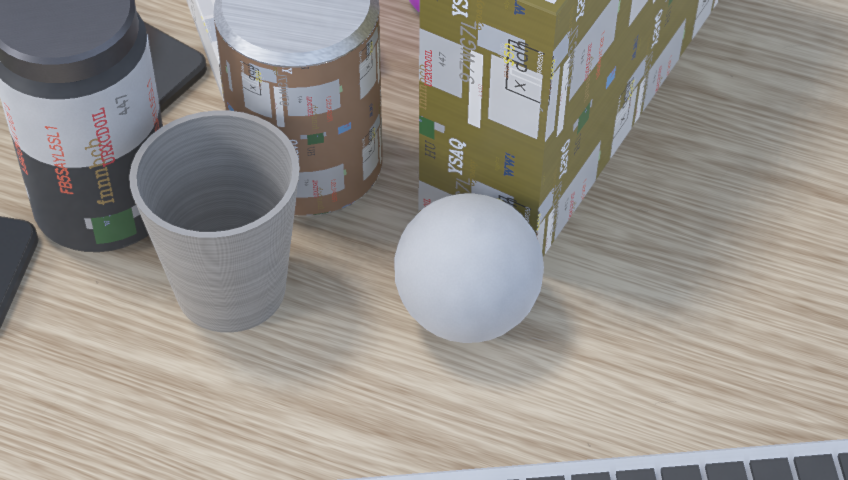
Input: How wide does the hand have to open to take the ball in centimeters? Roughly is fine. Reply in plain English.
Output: Measured across, the ball comes to 6 cm.
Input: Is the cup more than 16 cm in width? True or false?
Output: false
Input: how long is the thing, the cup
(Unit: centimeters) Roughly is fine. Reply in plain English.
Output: At its longest, the cup measures roughly 10 cm.
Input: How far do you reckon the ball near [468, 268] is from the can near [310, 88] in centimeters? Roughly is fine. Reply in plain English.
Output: The straight-line distance between the ball near [468, 268] and the can near [310, 88] is 11 cm.
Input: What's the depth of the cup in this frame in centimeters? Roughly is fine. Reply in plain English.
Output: The camera is separated from the cup by 76 cm.
